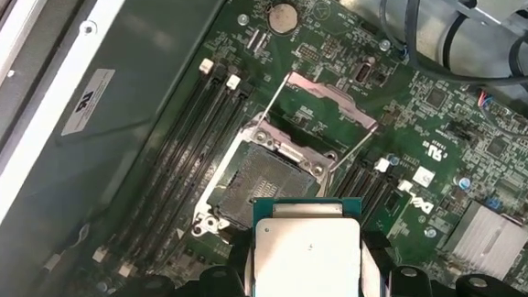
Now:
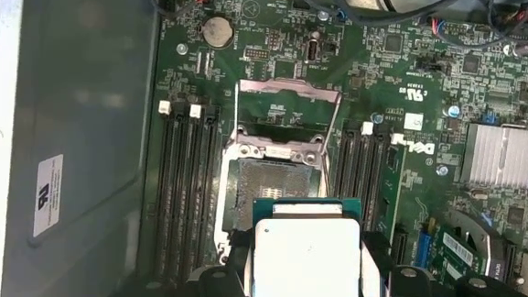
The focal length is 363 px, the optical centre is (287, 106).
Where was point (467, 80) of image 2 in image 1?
[487, 160]
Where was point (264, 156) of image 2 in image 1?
[276, 150]
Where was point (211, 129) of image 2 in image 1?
[238, 105]
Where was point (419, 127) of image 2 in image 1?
[426, 184]
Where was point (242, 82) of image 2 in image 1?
[293, 74]
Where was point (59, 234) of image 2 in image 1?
[76, 142]
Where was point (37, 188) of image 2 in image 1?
[84, 91]
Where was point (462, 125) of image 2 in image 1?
[465, 199]
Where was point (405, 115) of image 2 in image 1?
[419, 167]
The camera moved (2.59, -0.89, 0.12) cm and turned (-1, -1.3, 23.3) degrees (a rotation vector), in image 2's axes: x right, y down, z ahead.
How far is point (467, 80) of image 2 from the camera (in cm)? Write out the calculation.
Match in image 1: (487, 160)
Lens distortion: small
With the camera's turn undone = (487, 160) rotated by (1, 1.3, -23.3) degrees = (501, 68)
Disparity in x = 501 - 467 = 34 px
Pixels from centre = 501 - 287 = 214 px
Depth = (focal length * move right - pixels from centre * move ahead) / disparity = (363 * 2.59 - 214 * 0.12) / 34 = (940.17 - 25.68) / 34 = 914.49 / 34 = 26.9 cm
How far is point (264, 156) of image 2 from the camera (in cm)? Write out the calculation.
Match in image 1: (276, 150)
Lens distortion: small
With the camera's turn undone = (276, 150) rotated by (1, 1.3, -23.3) degrees = (301, 143)
Disparity in x = 301 - 264 = 37 px
Pixels from centre = 301 - 287 = 14 px
Depth = (focal length * move right - pixels from centre * move ahead) / disparity = (363 * 2.59 - 14 * 0.12) / 37 = (940.17 - 1.68) / 37 = 938.49 / 37 = 25.4 cm
